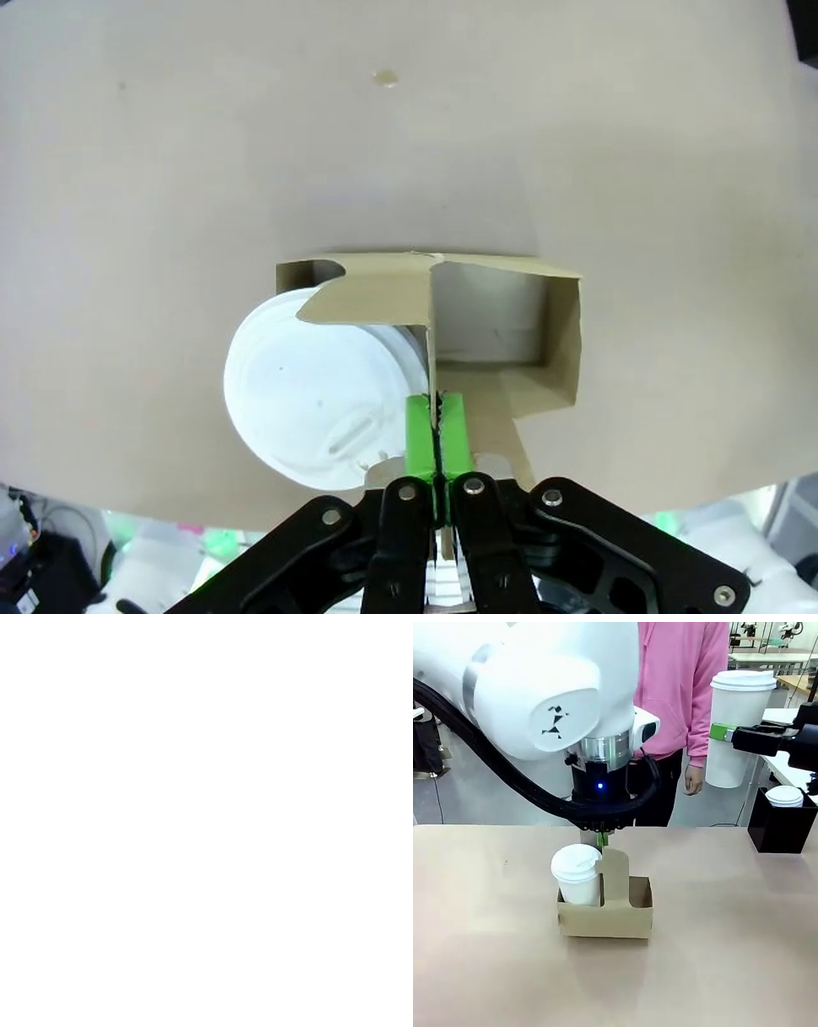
the carrier at pixel (492,326) observed depth: 0.37 m
the cup at pixel (321,403) observed depth: 0.18 m
point (655,198) observed depth: 0.34 m
point (51,420) observed depth: 0.39 m
point (647,41) observed depth: 0.32 m
point (768,465) observed depth: 0.39 m
